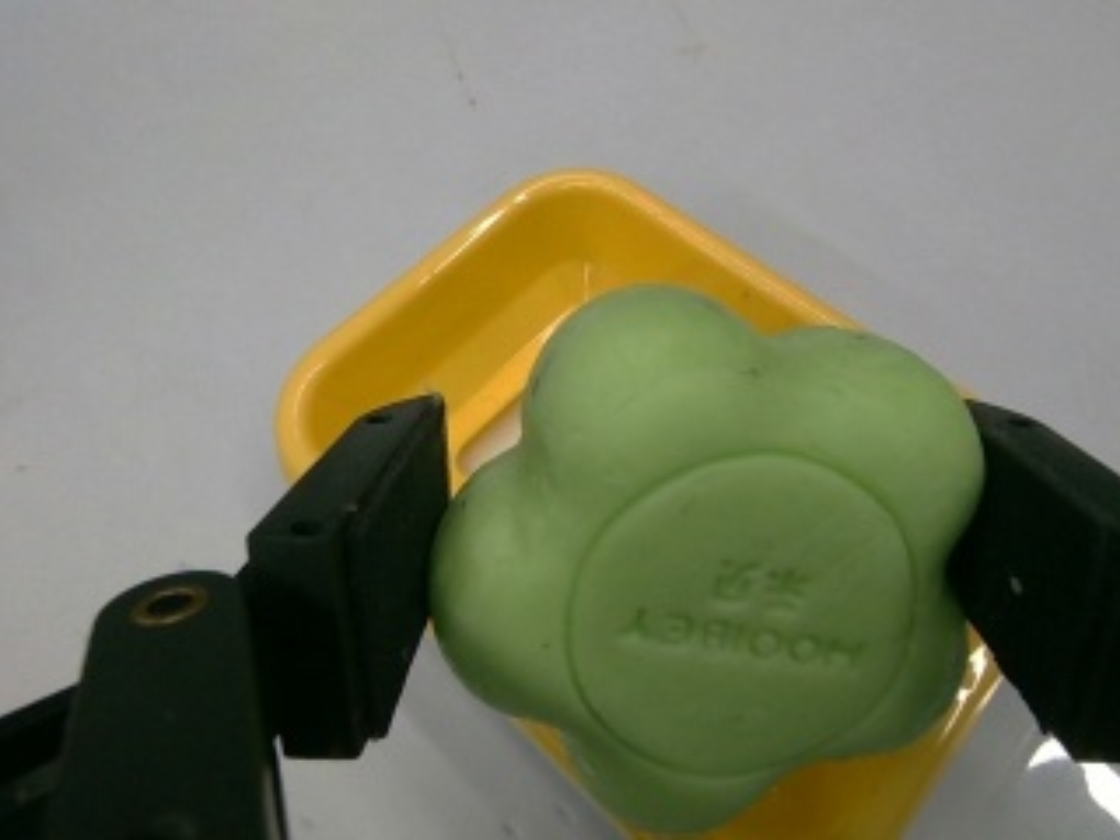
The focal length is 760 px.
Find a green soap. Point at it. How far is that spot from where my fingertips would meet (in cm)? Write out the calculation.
Where the fingertips would meet: pixel (681, 464), depth ~ 11.2 cm
Green soap: pixel (698, 610), depth ~ 7.5 cm
Forward = object depth - fingertip depth = 7.5 - 11.2 = -3.7 cm
Right of the fingertips ~ -0.1 cm
Down from the fingertips ~ 1.2 cm
Distance = sqrt(forward**2 + right**2 + down**2) = sqrt((-3.7)**2 + (-0.1)**2 + 1.2**2) = 3.9 cm
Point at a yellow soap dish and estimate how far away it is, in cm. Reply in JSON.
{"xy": [579, 236], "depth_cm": 17.1}
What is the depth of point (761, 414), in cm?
7.2
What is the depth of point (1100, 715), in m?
0.070
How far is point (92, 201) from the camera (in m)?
0.220
